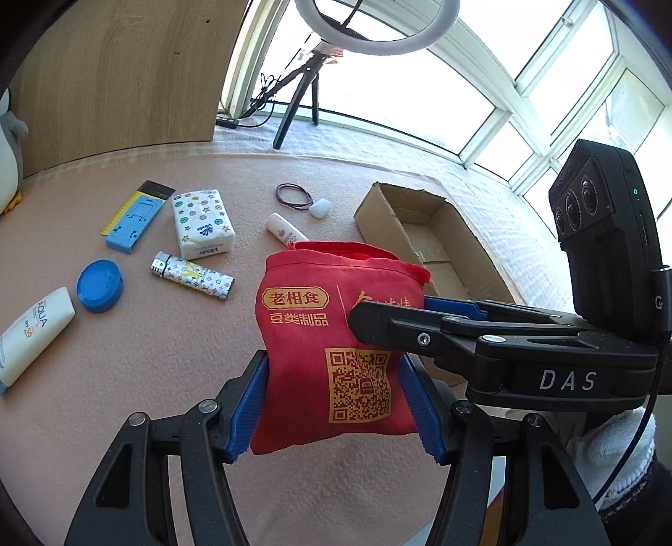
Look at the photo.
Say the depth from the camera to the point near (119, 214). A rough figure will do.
221 mm
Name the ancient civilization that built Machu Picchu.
Machu Picchu was built by the Inca civilization.
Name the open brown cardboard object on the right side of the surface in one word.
Box
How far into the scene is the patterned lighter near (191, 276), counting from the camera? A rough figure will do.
218 mm
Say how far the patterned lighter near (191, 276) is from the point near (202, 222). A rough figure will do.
57 mm
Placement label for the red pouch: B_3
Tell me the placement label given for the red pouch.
The placement label for the red pouch is B_3.
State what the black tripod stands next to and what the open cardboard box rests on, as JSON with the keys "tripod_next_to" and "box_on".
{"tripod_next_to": "window", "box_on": "table"}
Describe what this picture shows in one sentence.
A black gripper with blue pads holds a red fabric pouch with gold printing over a cloth-covered surface scattered with small items, near bright windows.
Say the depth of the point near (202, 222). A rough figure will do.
232 mm
